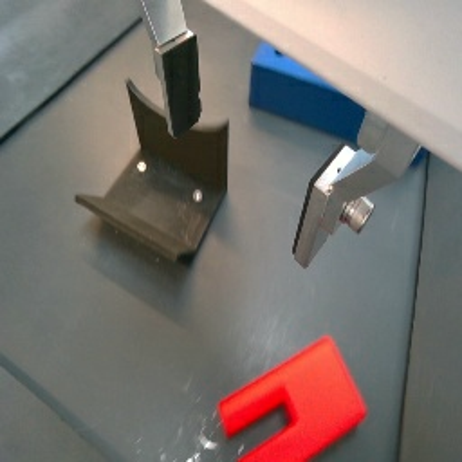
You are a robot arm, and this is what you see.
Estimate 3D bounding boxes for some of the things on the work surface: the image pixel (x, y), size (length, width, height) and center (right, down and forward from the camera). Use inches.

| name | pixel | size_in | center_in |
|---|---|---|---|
| black bracket | [170, 194] | [4.7, 4.1, 2.4] | [-3.1, -1.4, 11.4] |

